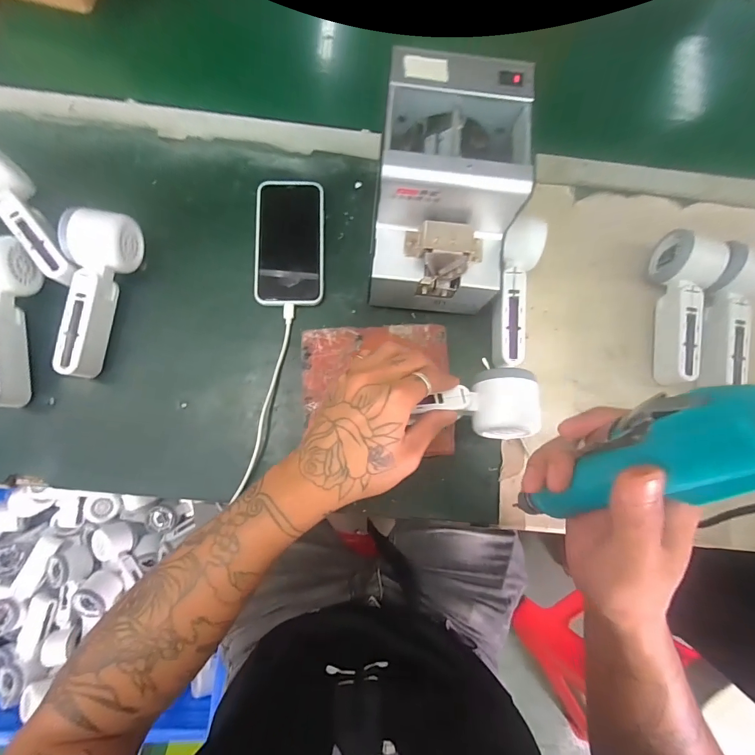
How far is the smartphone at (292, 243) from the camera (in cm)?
43.5
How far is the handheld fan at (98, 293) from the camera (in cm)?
39.4
